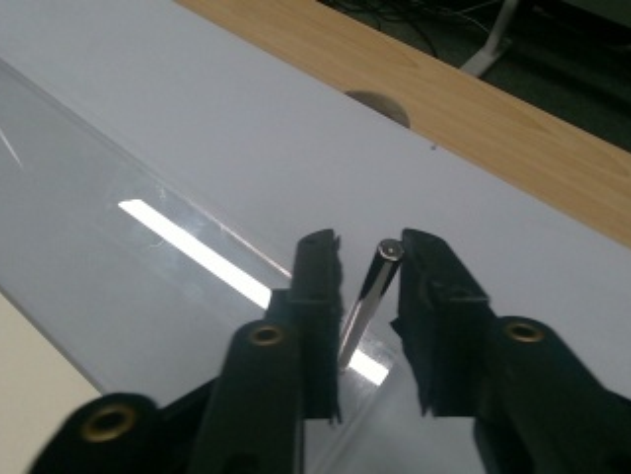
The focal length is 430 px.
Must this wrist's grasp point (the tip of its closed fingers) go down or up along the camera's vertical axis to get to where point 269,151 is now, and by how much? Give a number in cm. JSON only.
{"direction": "up", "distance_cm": 4.6}

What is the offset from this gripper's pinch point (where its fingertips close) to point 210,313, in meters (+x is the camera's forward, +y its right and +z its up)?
(0.041, -0.050, -0.020)

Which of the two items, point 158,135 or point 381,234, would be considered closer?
point 381,234

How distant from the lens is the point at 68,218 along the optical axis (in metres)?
0.17

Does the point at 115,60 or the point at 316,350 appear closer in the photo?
the point at 316,350

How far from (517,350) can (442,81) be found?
25.0cm

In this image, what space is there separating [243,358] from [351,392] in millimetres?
88

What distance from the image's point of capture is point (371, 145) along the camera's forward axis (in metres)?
0.21

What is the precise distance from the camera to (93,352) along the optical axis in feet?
0.46

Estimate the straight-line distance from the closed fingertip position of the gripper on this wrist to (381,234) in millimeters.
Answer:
69

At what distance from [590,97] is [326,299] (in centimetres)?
169.9

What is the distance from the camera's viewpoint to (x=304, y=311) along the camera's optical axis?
0.07 metres

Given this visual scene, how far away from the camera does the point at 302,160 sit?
0.20 m

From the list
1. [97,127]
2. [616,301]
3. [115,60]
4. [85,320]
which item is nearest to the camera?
[85,320]

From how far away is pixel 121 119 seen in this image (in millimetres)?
203

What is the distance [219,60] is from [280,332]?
205 mm

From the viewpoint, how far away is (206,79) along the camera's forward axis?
0.737 ft

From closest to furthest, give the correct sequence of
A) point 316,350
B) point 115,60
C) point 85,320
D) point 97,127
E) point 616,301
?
point 316,350, point 85,320, point 616,301, point 97,127, point 115,60

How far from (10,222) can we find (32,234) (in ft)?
0.04

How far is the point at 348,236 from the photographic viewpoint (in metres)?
0.18

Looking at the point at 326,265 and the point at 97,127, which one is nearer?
the point at 326,265

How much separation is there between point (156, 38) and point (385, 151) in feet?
0.47

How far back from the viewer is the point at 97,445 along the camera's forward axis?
2.08 inches

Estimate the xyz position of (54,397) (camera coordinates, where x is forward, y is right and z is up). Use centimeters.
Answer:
(13.2, -7.9, -4.9)

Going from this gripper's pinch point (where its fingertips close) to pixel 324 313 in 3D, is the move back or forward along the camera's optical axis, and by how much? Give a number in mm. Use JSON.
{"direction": "back", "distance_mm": 37}

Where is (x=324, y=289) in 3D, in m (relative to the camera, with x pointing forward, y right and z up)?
(0.080, 0.002, -0.010)

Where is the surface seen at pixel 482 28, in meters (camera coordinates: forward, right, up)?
(1.578, 0.626, 0.781)
